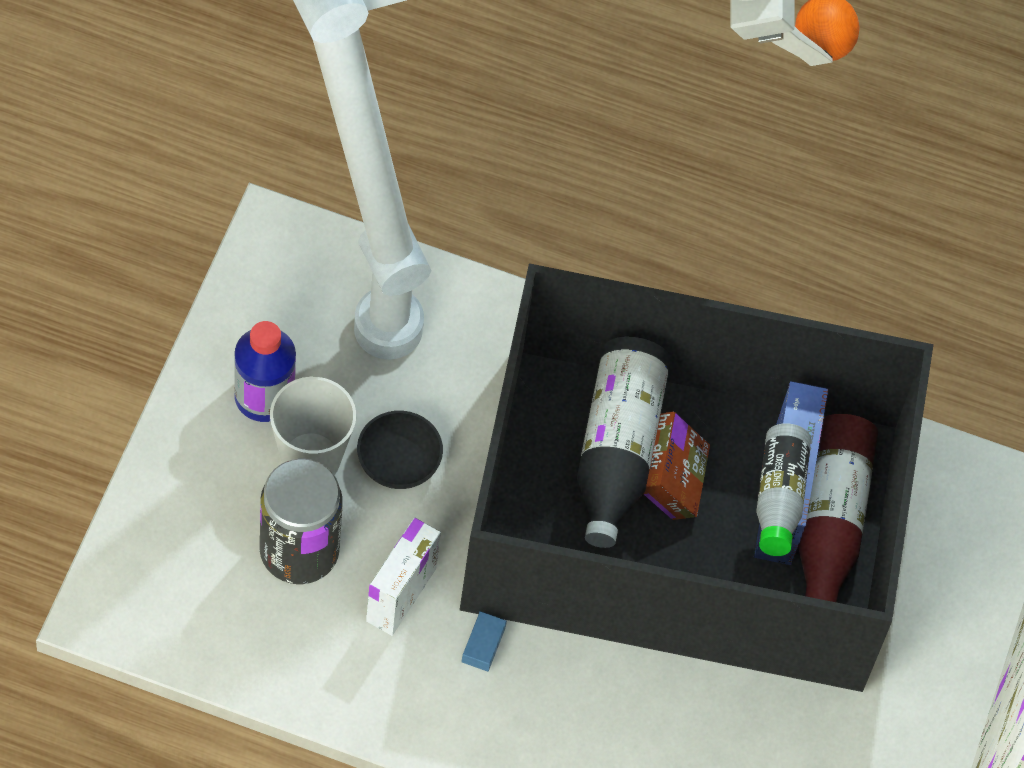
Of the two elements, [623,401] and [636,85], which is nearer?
[623,401]

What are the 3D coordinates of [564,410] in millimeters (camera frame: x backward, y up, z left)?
(-3531, -27, -53)

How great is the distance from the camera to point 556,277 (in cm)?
341.2

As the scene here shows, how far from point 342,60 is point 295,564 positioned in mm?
577

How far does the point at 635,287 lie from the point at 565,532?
256 mm

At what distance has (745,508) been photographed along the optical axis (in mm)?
3494

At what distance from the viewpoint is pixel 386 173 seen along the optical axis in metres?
3.24

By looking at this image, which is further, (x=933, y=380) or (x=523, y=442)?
(x=933, y=380)

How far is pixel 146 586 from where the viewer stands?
341.2 centimetres

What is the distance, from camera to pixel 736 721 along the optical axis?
3.39 m

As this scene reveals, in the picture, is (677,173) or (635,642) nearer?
(635,642)

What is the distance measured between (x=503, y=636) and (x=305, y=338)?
0.38 metres

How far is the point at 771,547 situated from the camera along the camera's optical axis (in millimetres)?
3326

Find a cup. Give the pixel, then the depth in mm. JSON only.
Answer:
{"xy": [313, 421], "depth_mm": 3480}

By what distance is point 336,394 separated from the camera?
3430 mm

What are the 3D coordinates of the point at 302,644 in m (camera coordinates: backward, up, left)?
(-3.395, -0.252, 0.202)

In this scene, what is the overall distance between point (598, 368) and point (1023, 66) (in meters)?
1.28

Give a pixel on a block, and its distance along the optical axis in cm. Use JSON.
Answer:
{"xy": [484, 641], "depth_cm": 338.9}

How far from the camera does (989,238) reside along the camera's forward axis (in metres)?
4.49
